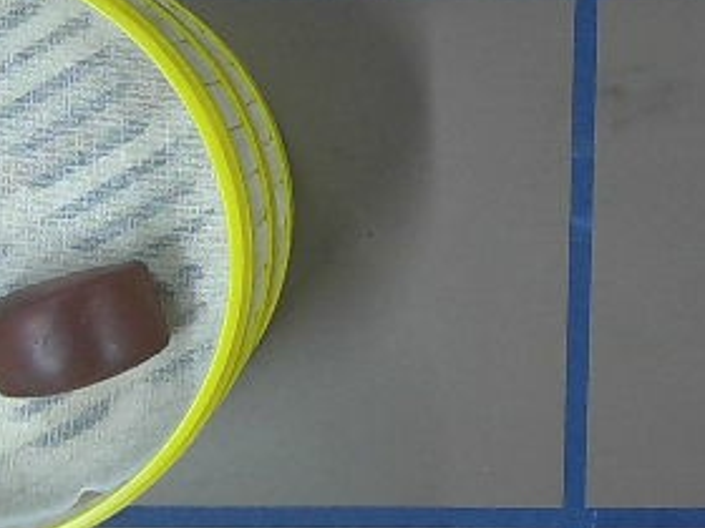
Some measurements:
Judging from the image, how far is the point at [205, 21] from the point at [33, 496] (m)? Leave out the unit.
0.202

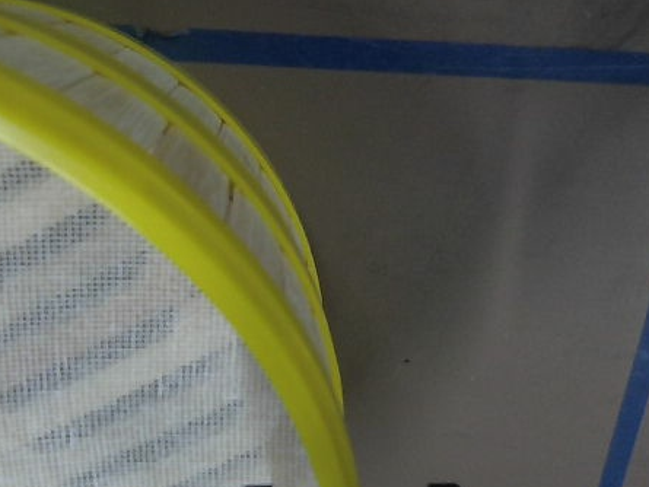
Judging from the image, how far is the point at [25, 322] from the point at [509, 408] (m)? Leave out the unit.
0.187

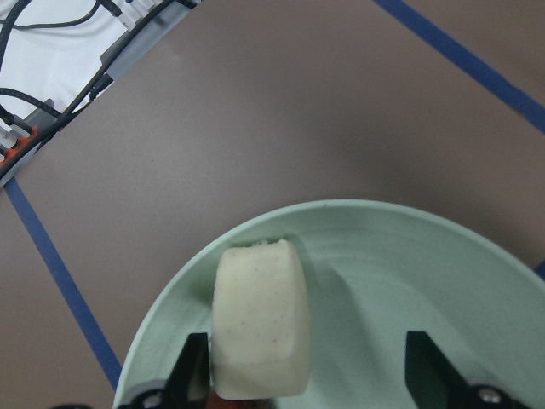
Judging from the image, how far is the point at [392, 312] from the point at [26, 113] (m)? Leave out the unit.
0.332

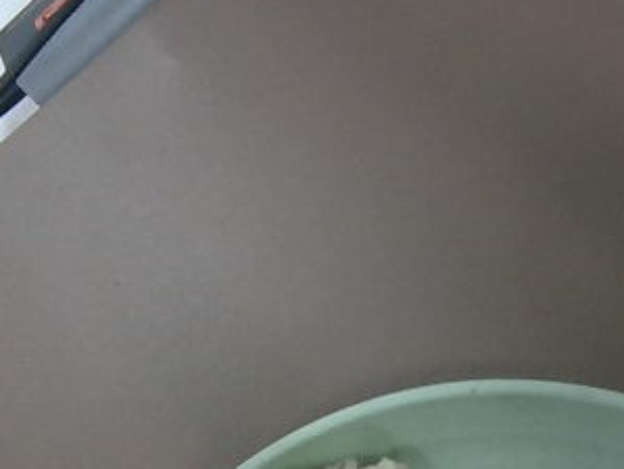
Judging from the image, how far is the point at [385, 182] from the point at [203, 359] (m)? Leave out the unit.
0.067

